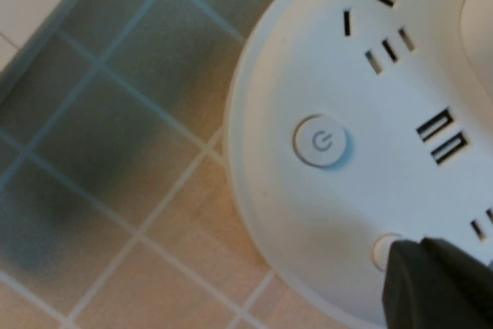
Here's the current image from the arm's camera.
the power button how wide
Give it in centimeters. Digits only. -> 1.6
